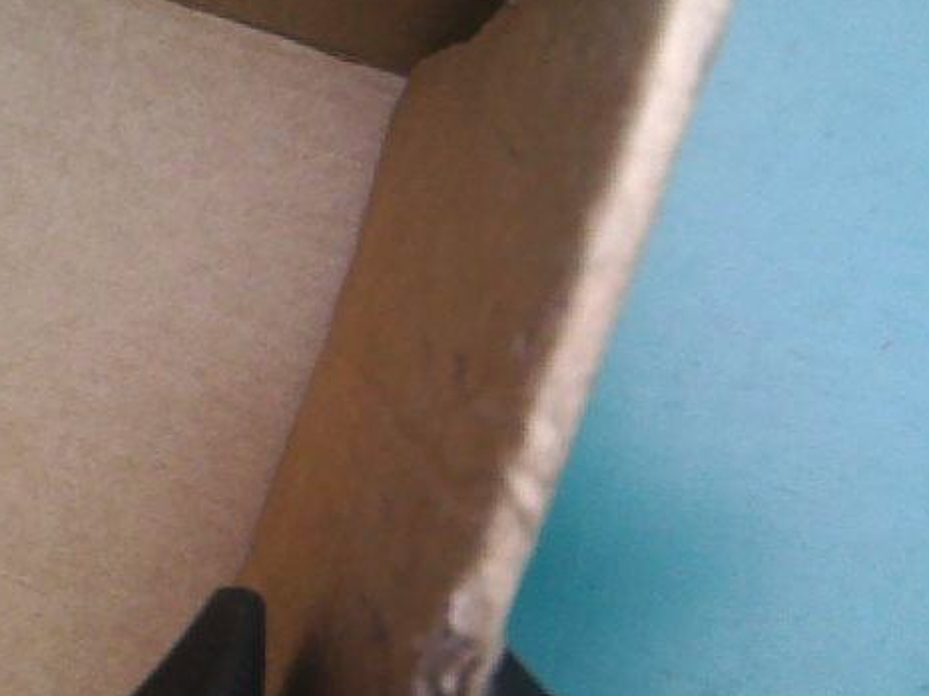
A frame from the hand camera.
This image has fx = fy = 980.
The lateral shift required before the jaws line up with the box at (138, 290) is 4 centimeters left.
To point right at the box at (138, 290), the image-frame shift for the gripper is up.
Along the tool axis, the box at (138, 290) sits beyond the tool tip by 7 centimeters.
